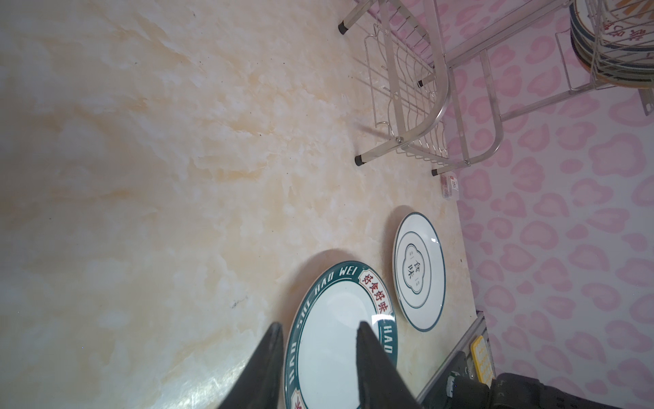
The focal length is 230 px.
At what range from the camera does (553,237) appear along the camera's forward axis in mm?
578

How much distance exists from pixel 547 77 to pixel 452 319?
612 millimetres

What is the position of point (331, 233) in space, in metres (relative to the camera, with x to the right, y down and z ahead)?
(0.019, 0.038, 0.320)

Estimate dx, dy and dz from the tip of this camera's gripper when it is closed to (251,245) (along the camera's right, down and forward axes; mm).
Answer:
(-69, -11, 146)

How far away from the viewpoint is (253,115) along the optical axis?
0.870ft

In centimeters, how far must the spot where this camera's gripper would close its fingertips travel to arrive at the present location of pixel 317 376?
22.1

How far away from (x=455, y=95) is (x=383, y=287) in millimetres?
473

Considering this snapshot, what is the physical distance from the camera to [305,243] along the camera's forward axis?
28.7cm

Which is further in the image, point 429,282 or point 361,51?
point 429,282

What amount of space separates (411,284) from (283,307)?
0.282 m

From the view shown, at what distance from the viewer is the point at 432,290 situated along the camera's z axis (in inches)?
18.54

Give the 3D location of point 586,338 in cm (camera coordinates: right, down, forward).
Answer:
(63.8, 29.8, 54.4)

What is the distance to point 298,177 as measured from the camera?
0.295 metres

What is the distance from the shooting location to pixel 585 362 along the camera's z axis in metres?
0.545

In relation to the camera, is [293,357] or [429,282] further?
[429,282]

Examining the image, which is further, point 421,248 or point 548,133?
point 548,133

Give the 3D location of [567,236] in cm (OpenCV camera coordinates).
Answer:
(61.2, 7.3, 56.1)

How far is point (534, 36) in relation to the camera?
59.1cm

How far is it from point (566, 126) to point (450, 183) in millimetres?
291

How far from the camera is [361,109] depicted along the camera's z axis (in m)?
0.413

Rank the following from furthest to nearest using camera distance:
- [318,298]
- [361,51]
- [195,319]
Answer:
[361,51] > [318,298] > [195,319]

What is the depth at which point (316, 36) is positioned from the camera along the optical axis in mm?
361

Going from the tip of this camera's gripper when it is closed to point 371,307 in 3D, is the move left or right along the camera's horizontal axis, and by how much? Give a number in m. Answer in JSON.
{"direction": "right", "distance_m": 0.080}

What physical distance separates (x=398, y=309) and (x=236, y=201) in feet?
1.079

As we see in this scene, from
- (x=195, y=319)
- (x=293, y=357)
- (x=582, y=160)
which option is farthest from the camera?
(x=582, y=160)

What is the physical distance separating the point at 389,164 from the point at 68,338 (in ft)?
1.494

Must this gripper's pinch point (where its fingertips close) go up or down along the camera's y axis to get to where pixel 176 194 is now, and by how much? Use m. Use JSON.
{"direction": "up", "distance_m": 0.059}
